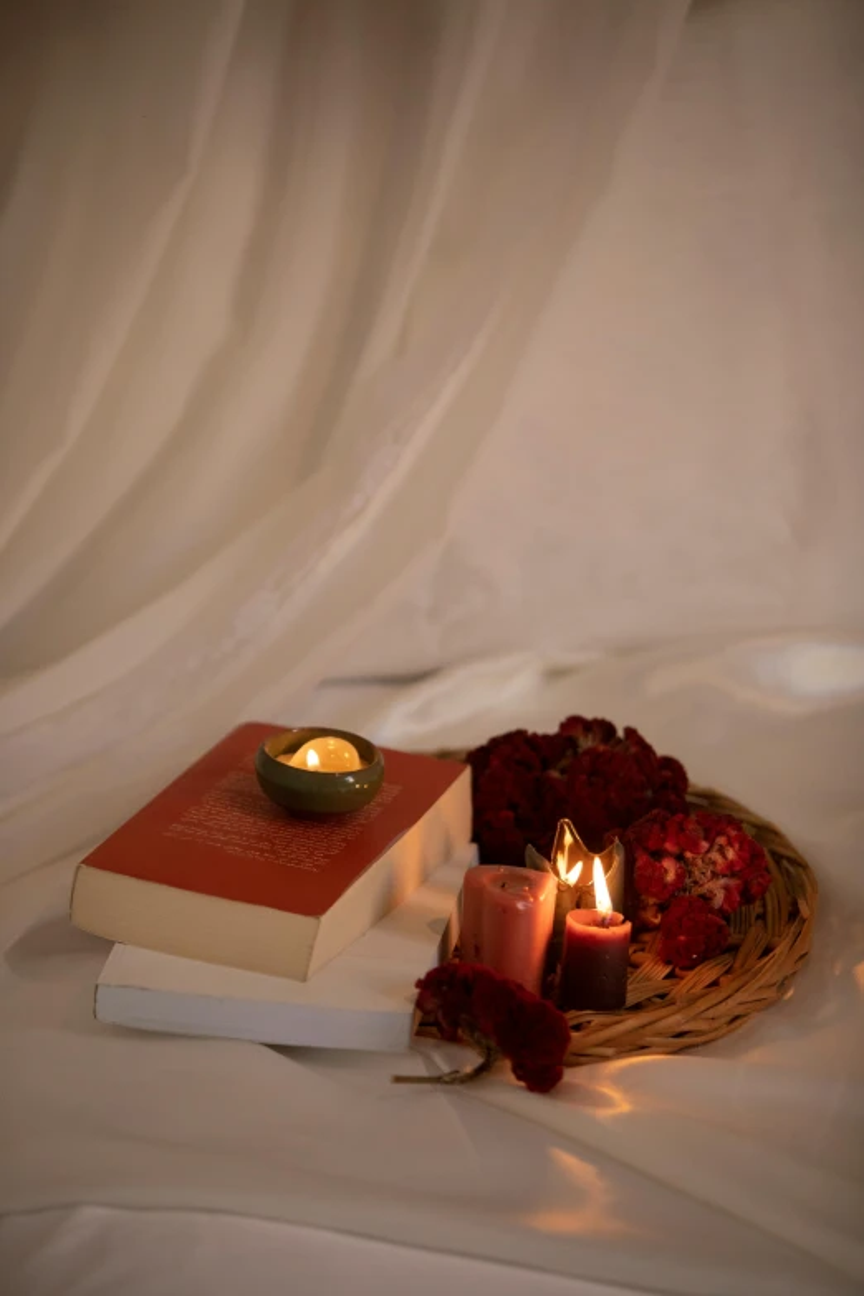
(1) If I'm looking through this camera, how far away is the pink pillar candle at pixel x=507, y=921?
A: 93.1 cm
B: 177.8 cm
Solution: A: 93.1 cm
(2) Give me the direct distance from the gold tealight holder at pixel x=320, y=770 to the red hardcover book at pixel x=267, y=863.
A: 6.2 cm
B: 9.0 cm
C: 4.3 cm
D: 13.0 cm
Solution: A: 6.2 cm
(3) At what distance from the camera does the gold tealight holder at pixel x=320, y=770 appear?
A: 99.6 cm
B: 24.8 cm
C: 49.7 cm
D: 199.6 cm
Solution: A: 99.6 cm
(4) What is the direct line distance between the white book at pixel x=290, y=1005 and the pink pillar candle at pixel x=507, y=921?
A: 10.6 cm
B: 5.5 cm
Solution: A: 10.6 cm
(5) In this picture, how far from the camera is the dark red candle at pixel x=595, y=957?
A: 48.9 cm
B: 25.8 cm
C: 92.7 cm
D: 175.8 cm
Solution: C: 92.7 cm
(6) Give me the depth of the point at x=810, y=795.
A: 62.4 cm
B: 124.5 cm
Solution: B: 124.5 cm
(7) Estimate the distance between the camera and the point at x=351, y=972.
A: 63.0 cm
B: 42.8 cm
C: 92.6 cm
D: 29.1 cm
Solution: C: 92.6 cm
